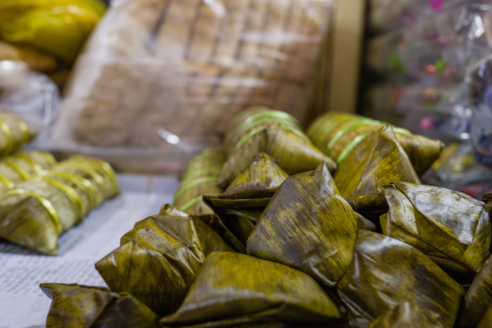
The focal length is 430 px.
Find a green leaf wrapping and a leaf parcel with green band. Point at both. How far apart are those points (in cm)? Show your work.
Green leaf wrapping: pixel (307, 227), depth ≈ 27.5 cm
Leaf parcel with green band: pixel (358, 129), depth ≈ 40.8 cm
Offset across the image ≈ 9.9 cm
Depth offset = 40.8 − 27.5 = 13.3 cm
Straight-line distance = √(offset across the image² + depth offset²) = √(9.9² + 13.3²) = 16.6 cm
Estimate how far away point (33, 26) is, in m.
0.602
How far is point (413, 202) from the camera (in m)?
0.277
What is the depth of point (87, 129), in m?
0.609
